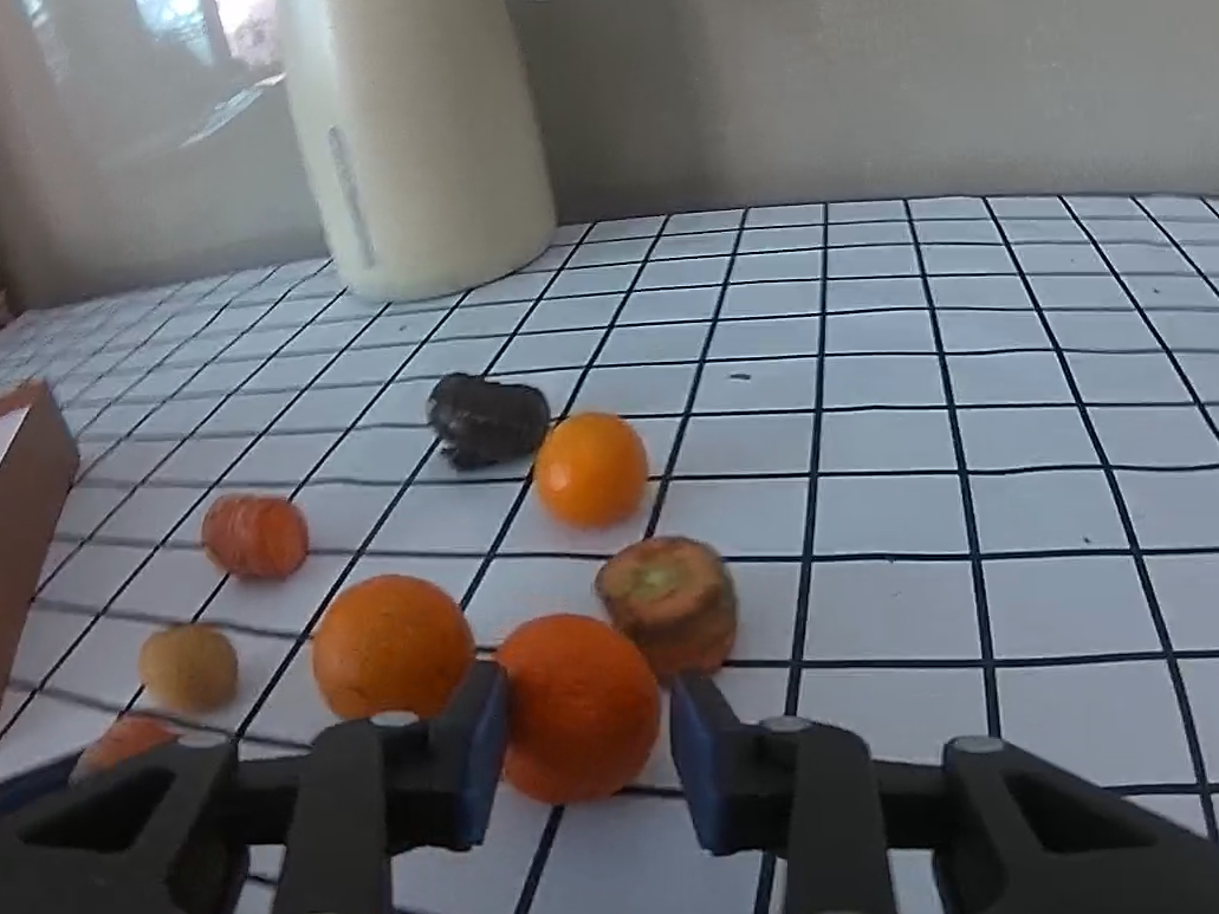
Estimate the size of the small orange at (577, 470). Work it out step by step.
True size ~ 3.4 cm
Edge pixels: (533, 470), (647, 470)
Size in the image = 647 - 533 = 114 px
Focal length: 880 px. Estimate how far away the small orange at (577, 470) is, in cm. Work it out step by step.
Depth = focal length * true size / size in the image = 880 * 3.4 / 114 = 26.2 cm
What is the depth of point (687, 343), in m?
0.37
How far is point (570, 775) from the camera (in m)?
0.14
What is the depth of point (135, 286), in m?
0.70
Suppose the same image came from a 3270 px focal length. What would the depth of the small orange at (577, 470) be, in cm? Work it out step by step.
Depth = focal length * true size / size in the image = 3270 * 3.4 / 114 = 97.5 cm
